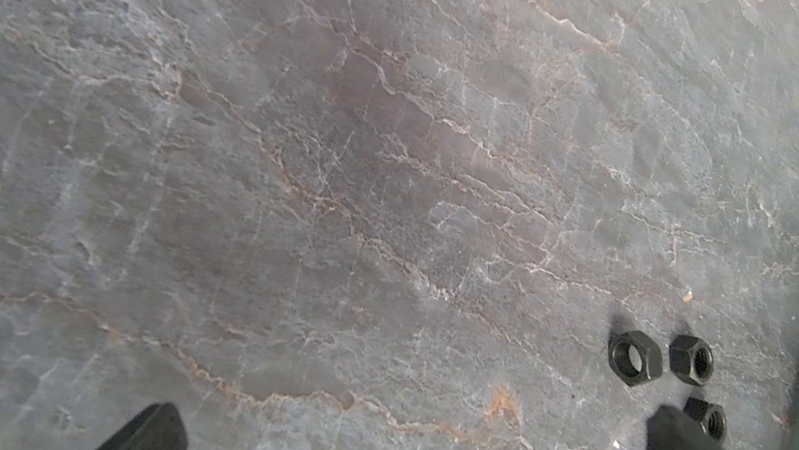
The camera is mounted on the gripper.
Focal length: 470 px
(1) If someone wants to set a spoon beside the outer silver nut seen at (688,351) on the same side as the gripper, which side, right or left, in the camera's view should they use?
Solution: left
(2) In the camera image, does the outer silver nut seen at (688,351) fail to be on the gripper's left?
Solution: yes
